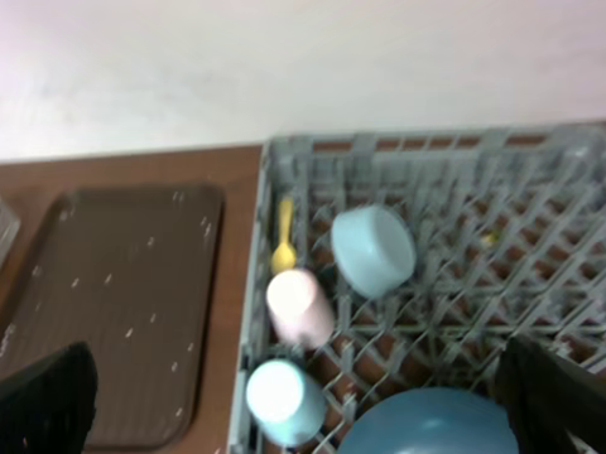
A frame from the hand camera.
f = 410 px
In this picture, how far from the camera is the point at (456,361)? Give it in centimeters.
48.5 centimeters
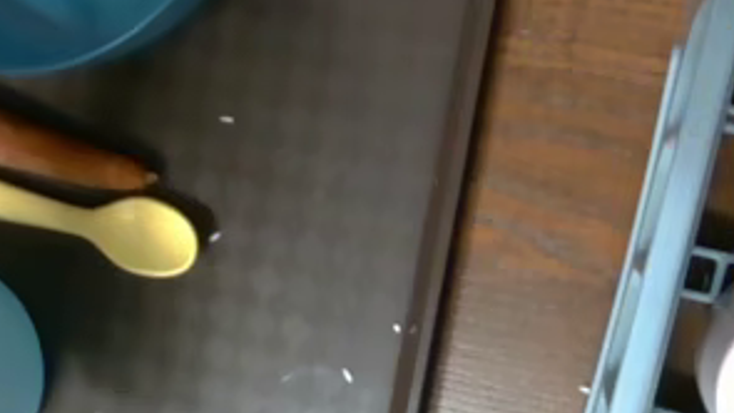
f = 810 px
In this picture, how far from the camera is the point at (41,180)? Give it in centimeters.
38.2 centimeters
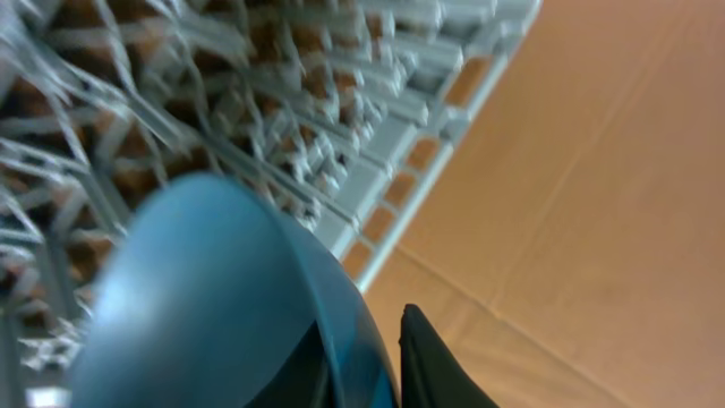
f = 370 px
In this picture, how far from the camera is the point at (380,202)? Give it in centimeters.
35.9 centimeters
